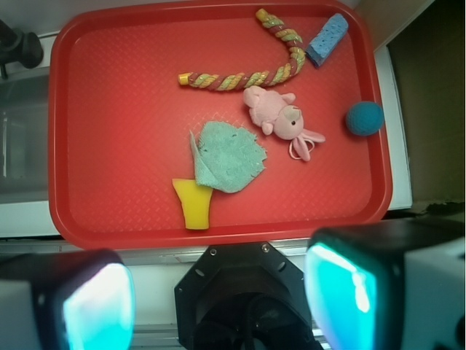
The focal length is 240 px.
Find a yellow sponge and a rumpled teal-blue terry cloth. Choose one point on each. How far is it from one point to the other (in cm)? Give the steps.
Yellow sponge: at (196, 205), depth ≈ 25.9 cm
Rumpled teal-blue terry cloth: at (226, 156), depth ≈ 27.4 cm
Difference across the image ≈ 6.4 cm
Depth difference = 27.4 - 25.9 = 1.5 cm
Total distance = √(difference across the image² + depth difference²) = √(6.4² + 1.5²) = 6.6 cm
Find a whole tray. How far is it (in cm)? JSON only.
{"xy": [110, 145], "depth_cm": 28.6}
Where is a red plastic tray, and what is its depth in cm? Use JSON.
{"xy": [110, 110], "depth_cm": 28.9}
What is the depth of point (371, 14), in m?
0.280
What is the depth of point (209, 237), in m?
0.266
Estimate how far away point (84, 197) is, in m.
0.280
